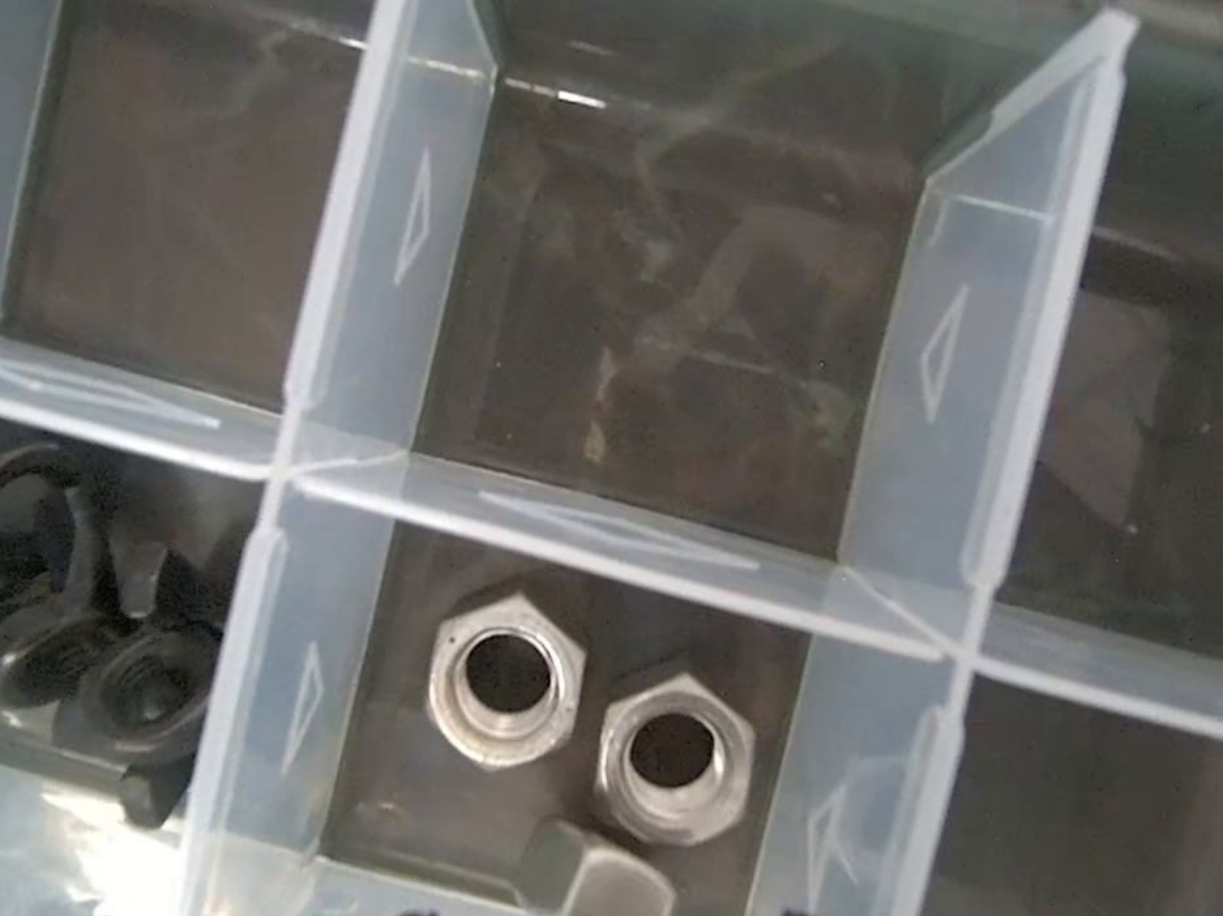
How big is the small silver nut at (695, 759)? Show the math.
Physical size ~ 2.3 cm
Edge pixels: (601, 748), (751, 767)
Apparent size = sqrt((751 - 601)**2 + (767 - 748)**2) = 151 px
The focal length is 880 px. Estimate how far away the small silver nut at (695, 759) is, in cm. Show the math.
Distance from the camera = focal length * physical size / apparent size = 880 * 2.3 / 151 = 13.4 cm
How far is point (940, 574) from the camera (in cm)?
9.9
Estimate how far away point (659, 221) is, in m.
0.146
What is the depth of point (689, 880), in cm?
14.5
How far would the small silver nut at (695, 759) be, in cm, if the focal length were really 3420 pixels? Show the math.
Distance from the camera = focal length * physical size / apparent size = 3420 * 2.3 / 151 = 52.1 cm
